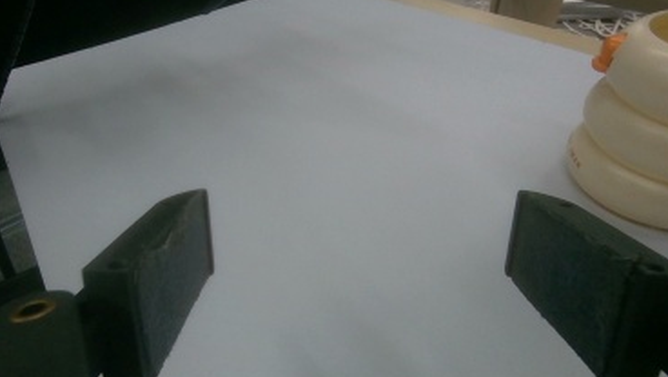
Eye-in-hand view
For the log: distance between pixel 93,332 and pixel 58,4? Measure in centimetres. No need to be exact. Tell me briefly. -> The Euclidean distance from pixel 93,332 to pixel 58,4 measures 104 cm.
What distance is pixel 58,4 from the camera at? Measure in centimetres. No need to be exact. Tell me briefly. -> The camera is separated from pixel 58,4 by 83 cm.
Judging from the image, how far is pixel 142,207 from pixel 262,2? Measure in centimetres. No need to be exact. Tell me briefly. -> Going straight from pixel 142,207 to pixel 262,2 covers 42 cm.
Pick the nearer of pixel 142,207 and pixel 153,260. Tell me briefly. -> Measured from the camera, the closer of pixel 142,207 and pixel 153,260 is pixel 153,260.
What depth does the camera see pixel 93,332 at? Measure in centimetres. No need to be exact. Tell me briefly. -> From where the picture was taken, pixel 93,332 is about 6 cm away.
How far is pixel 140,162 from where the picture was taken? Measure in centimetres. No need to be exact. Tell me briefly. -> The distance between the lens and pixel 140,162 is 31 cm.
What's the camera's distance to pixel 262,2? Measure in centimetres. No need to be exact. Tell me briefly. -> The z-distance from the camera to pixel 262,2 is 58 cm.
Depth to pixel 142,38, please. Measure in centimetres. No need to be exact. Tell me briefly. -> Relative to the camera, pixel 142,38 sits at a depth of 50 cm.
